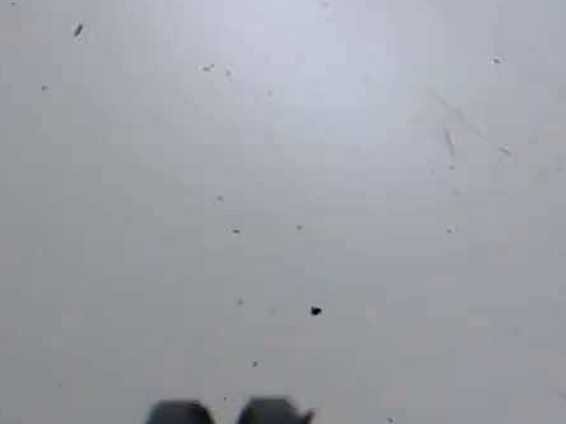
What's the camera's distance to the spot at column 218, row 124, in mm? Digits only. 323
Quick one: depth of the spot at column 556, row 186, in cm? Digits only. 34.4
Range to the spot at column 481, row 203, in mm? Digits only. 336
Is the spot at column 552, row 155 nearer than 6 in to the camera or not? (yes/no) No.
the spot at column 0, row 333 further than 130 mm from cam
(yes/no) Yes.
